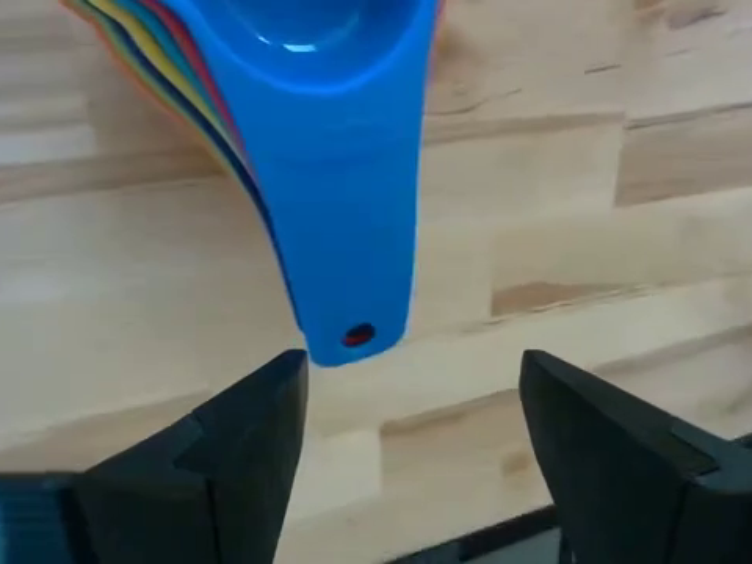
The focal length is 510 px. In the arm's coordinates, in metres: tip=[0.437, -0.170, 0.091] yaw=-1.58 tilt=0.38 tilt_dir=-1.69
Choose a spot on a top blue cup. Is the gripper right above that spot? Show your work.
Top blue cup: at (339, 141)
Where the gripper would land: (365, 311)
Gap right in the image ≈ -0.009 m
Gap up in the image ≈ 0.046 m
Image right, in the arm's axes = (cos(yaw), sin(yaw)) = (cos(-1.58), sin(-1.58)) = (-0.009, -1.000)
Image up, in the arm's axes = (-sin(yaw), cos(yaw)) = (1.000, -0.009)
Move = gap right × image right + gap up × image up = -0.009 × (-0.009, -1.000) + 0.046 × (1.000, -0.009) = (0.046, 0.009) m
Target = tip + move = (0.437, -0.170) + (0.046, 0.009) = (0.483, -0.161) m
Distance to move = √(0.046² + 0.009²) = 0.047 m
Lined up (within 0.02 m)? 0.047 ≥ 0.02, so no
